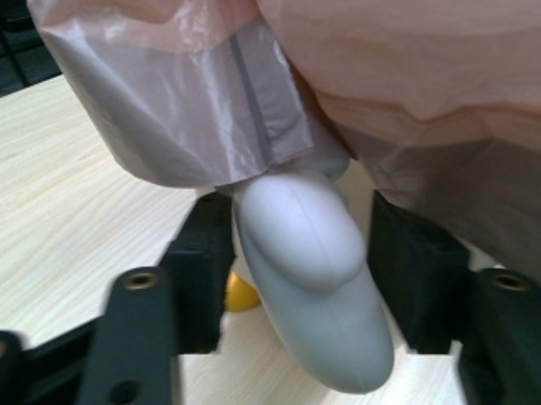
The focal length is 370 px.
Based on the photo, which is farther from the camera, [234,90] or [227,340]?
[227,340]

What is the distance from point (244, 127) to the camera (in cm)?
8.3

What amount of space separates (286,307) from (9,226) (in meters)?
0.331

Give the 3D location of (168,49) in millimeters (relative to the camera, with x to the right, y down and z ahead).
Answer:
(-22, -33, 79)

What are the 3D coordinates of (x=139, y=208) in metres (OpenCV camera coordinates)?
(-0.123, 0.006, 0.346)

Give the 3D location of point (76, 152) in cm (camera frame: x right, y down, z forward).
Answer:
(-20.8, -5.4, 39.3)

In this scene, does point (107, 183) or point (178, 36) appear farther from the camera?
point (107, 183)

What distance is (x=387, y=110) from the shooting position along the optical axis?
7.7 centimetres

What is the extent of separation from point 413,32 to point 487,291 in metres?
0.049

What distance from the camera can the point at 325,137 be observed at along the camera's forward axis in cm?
9.2

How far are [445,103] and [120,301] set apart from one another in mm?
69

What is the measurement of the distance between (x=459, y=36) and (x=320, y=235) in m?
0.044

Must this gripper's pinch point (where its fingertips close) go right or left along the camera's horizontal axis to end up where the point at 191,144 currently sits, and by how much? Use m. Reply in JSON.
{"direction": "left", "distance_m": 0.027}

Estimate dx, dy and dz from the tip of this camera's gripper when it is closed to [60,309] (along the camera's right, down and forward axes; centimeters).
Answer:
(-16.8, 7.3, 16.1)

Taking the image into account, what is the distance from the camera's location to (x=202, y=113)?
0.266ft

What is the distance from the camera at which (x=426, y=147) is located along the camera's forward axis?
0.250ft

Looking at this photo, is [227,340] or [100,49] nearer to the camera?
[100,49]

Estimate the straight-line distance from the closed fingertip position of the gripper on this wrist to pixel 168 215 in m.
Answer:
0.253

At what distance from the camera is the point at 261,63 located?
0.269 ft

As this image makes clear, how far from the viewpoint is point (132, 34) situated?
7.8 centimetres

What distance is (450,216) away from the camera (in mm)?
86

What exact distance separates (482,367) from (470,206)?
0.033 meters

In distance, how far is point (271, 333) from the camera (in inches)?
10.77

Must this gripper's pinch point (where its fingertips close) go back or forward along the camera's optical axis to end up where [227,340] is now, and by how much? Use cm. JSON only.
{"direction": "forward", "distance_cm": 15.4}

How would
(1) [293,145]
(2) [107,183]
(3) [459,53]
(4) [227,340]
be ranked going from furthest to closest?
1. (2) [107,183]
2. (4) [227,340]
3. (1) [293,145]
4. (3) [459,53]

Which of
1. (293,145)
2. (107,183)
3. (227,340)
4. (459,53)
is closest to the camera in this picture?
(459,53)

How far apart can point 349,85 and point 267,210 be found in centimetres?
3.2
